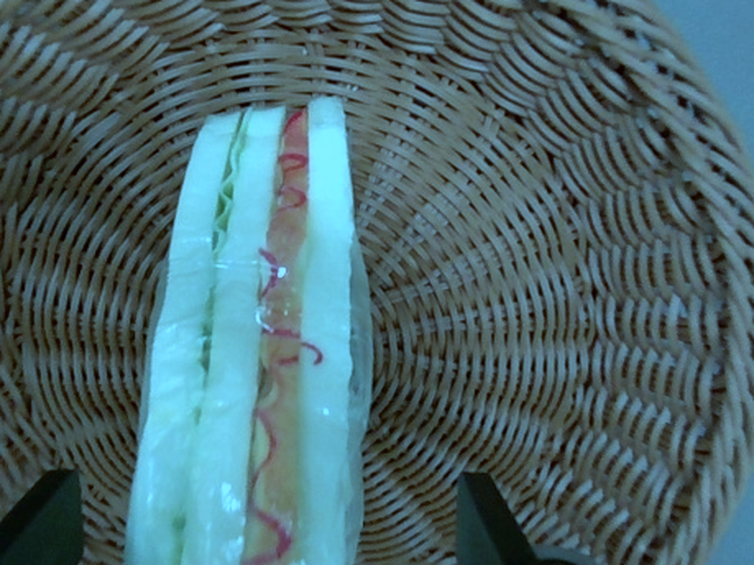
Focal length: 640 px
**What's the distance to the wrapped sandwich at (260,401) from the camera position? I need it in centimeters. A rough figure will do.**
About 15 cm.

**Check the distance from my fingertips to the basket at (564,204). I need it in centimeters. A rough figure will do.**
About 14 cm.

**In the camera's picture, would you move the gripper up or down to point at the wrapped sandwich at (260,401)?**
Up.

